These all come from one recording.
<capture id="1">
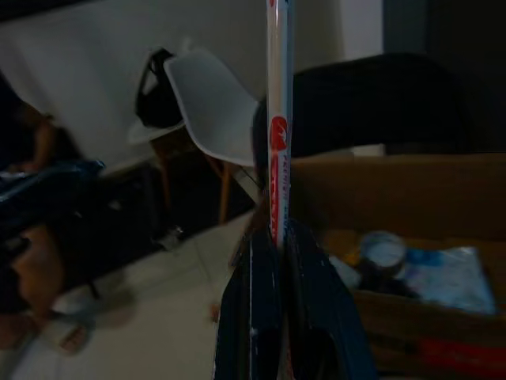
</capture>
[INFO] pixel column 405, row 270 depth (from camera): 19 inches
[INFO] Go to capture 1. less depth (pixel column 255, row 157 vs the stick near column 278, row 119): the stick near column 278, row 119
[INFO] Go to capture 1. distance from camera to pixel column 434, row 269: 19 inches
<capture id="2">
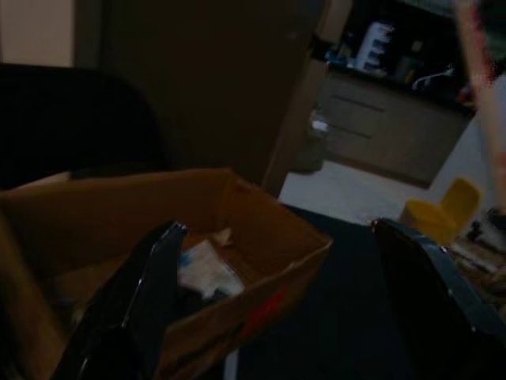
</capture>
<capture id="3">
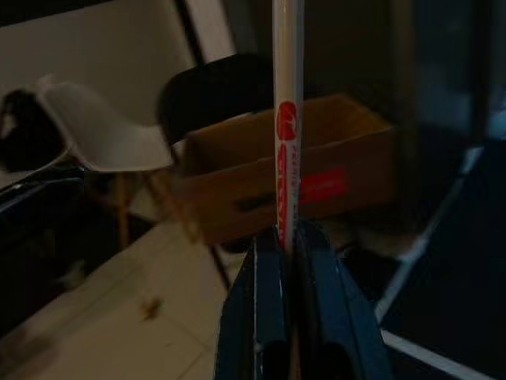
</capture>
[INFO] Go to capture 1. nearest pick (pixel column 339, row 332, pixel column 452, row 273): pixel column 339, row 332
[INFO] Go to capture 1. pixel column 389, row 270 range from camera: 19 inches
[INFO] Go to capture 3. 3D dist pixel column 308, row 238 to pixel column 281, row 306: 1 inch
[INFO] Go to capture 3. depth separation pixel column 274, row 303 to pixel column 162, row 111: 36 inches
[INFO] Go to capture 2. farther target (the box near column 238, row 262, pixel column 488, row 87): the box near column 238, row 262
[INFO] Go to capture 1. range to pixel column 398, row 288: 18 inches
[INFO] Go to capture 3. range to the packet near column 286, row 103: 3 inches
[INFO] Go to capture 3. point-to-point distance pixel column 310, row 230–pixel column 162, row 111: 37 inches
